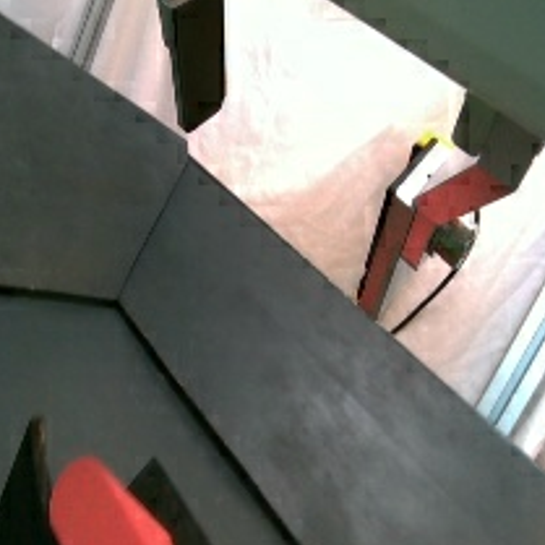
(1) Which one is more distant from the lens: the spot at column 196, row 423 or the spot at column 282, row 209?
Solution: The spot at column 282, row 209.
(2) Let me know the depth of the spot at column 515, row 155.
Solution: 85 millimeters.
(3) Guess how far the spot at column 189, row 215 is from the lens.
Solution: 552 millimeters.
